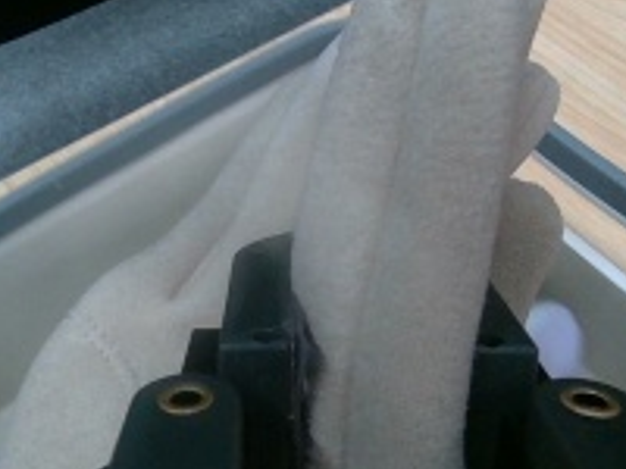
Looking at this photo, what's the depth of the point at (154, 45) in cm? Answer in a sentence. It's about 139.2 centimeters away.
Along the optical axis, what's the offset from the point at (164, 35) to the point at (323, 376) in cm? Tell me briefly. Roughly -132.2 centimeters.
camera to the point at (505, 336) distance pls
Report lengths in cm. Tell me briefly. Estimated at 8.0 centimeters.
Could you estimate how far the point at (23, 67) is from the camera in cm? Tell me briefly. Maybe 137.1 centimeters.
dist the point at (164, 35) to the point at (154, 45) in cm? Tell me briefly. Somewhere around 3.2 centimeters.
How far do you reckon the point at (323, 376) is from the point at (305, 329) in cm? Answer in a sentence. That's roughly 0.7 centimeters.
